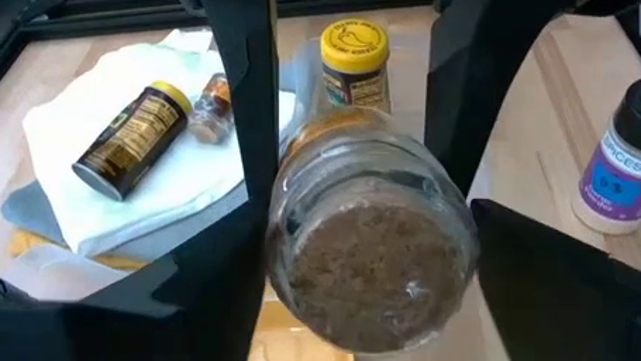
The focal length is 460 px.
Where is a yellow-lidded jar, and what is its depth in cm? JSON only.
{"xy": [355, 37], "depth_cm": 32.5}
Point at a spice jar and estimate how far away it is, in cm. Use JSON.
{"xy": [371, 239], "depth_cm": 7.6}
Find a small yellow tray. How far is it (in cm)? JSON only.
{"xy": [292, 360], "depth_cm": 29.5}
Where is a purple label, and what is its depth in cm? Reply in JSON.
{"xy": [621, 195], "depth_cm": 29.1}
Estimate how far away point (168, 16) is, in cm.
57.1
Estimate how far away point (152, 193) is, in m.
0.391
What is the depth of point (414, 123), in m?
0.415
